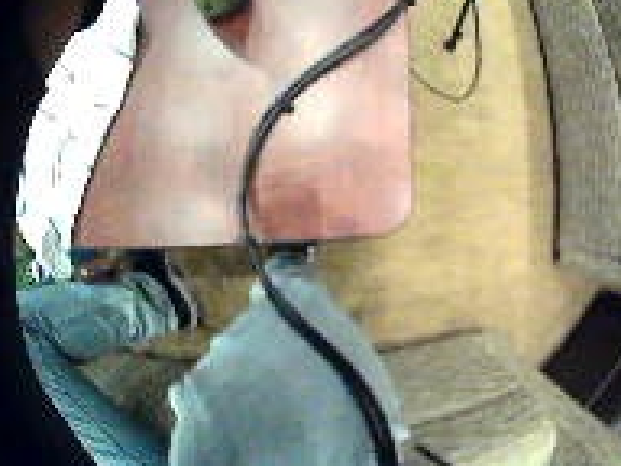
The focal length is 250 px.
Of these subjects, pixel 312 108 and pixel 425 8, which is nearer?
pixel 312 108

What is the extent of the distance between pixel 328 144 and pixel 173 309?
788mm

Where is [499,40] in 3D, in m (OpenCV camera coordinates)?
(0.697, -0.732, 0.561)

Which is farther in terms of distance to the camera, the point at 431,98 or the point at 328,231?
the point at 431,98

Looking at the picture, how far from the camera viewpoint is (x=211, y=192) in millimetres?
214

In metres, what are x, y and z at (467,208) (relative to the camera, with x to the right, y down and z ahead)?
(0.498, -0.067, 0.680)

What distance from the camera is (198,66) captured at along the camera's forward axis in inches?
7.65

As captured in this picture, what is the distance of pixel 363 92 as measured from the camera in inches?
7.36

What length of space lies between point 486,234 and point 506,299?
0.263 meters

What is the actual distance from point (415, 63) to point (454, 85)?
0.149 meters

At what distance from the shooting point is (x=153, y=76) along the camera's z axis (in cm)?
19.8

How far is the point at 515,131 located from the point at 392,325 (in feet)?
2.643

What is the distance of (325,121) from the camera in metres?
0.195

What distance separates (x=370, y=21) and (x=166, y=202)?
260 mm

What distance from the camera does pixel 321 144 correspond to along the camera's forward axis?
0.199m

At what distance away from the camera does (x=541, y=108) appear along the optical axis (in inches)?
22.38

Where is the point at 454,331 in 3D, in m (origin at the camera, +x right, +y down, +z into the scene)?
(0.476, 0.362, 0.731)

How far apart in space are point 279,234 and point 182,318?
0.788 meters

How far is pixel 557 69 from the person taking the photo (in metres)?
0.431

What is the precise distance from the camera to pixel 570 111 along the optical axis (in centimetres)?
43.5

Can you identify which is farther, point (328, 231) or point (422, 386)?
point (422, 386)
